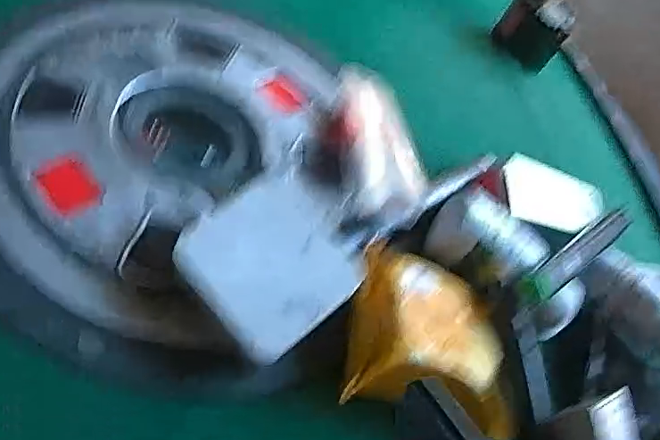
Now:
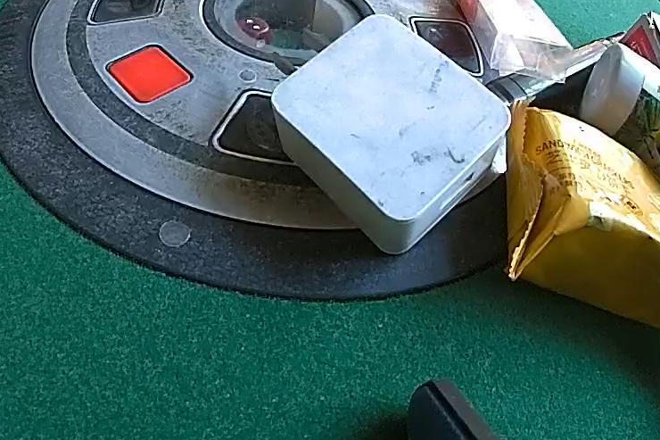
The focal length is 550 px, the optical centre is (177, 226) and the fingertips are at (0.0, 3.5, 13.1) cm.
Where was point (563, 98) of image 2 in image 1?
[411, 231]
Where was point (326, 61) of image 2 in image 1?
[219, 221]
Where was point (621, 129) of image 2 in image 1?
[458, 263]
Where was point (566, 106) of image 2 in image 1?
[413, 240]
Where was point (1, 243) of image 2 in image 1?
out of view
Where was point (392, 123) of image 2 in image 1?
[268, 274]
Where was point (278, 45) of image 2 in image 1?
[176, 157]
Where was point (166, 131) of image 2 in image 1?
[79, 251]
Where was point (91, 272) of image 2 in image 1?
[23, 374]
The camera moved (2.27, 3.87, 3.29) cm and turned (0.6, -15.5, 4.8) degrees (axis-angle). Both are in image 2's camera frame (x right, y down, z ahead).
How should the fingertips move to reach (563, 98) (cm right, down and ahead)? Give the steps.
In image 1: (411, 231)
Lens distortion: too large to triangulate
Depth: about 15.4 cm
Right of the camera: about 13.5 cm
Down from the camera: about -4.5 cm
From the fingertips = (right, down, depth) - fingertips = (13.5, -4.5, 15.4) - (0.0, 3.5, 13.1) = (13.5, -8.0, 2.3) cm
Between the fingers? no
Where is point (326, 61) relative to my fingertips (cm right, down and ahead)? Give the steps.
In image 1: (219, 221)
Lens distortion: small
Corrected for the turn = (219, 221) rotated by (-0.6, 15.5, -4.8) degrees = (375, 216)
Parallax in y = 216 - 61 = 155 px
Pixels from centre = 216 - 226 = -10 px
Depth = (focal length * move down - pixels from centre * move ahead) / parallax = (550 * 3.87 - (-10) * 3.29) / 155 = (2128.5 - (-32.9)) / 155 = 2161.4 / 155 = 13.9 cm
Right of the camera: about 4.0 cm
Down from the camera: about -4.4 cm
From the fingertips = (right, down, depth) - fingertips = (4.0, -4.4, 13.9) - (0.0, 3.5, 13.1) = (4.0, -7.9, 0.8) cm
Between the fingers? no
